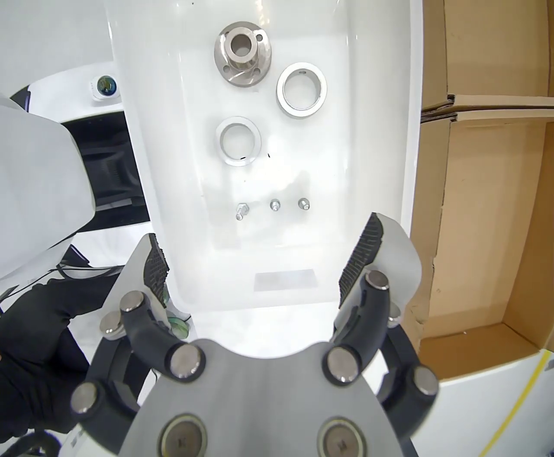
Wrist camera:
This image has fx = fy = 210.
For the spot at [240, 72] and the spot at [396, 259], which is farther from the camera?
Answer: The spot at [240, 72]
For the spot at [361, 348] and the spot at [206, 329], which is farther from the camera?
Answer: The spot at [206, 329]
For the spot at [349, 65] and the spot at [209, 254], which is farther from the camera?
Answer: The spot at [209, 254]
